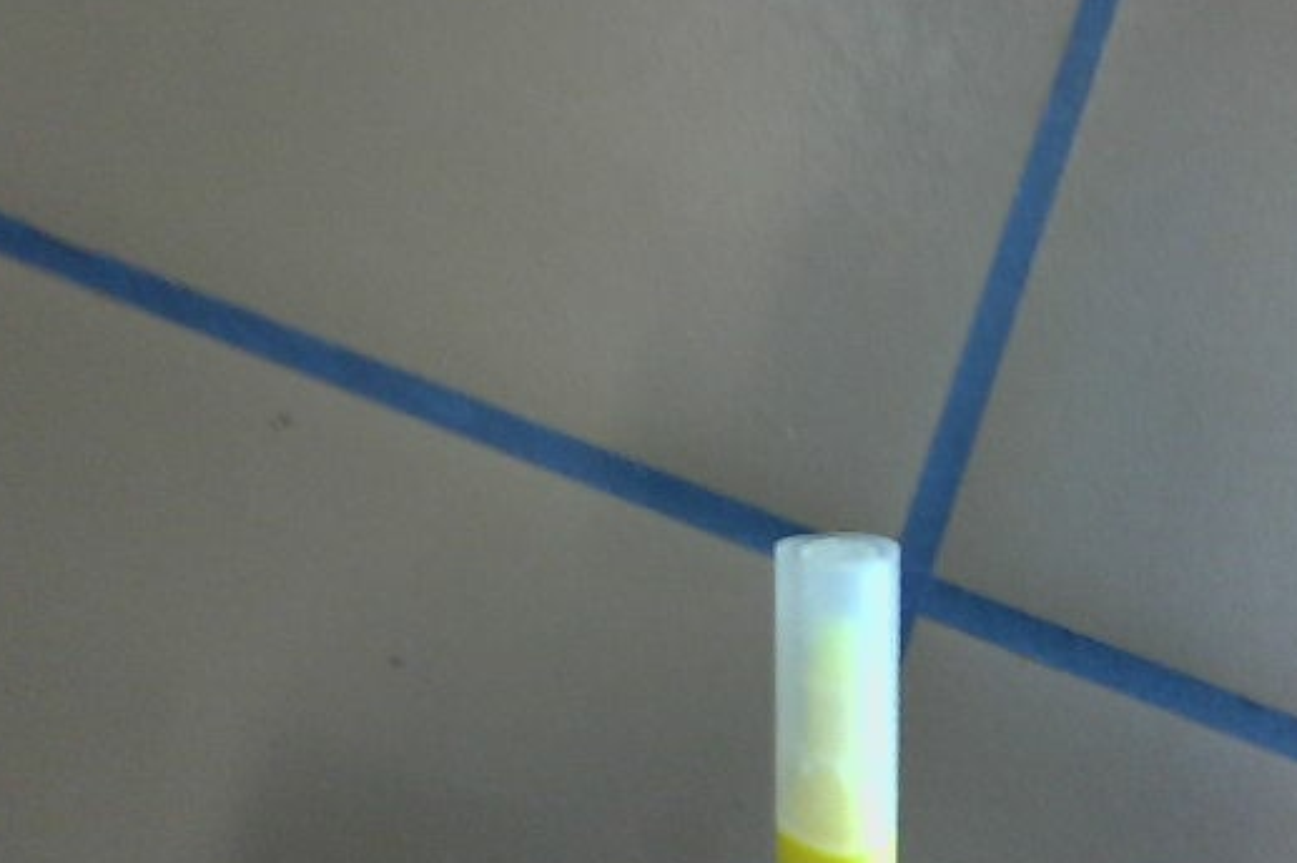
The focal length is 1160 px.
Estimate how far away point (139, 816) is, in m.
0.269
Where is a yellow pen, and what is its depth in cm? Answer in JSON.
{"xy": [836, 583], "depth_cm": 14.0}
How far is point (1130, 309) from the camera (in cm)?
30.3
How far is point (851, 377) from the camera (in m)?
0.297
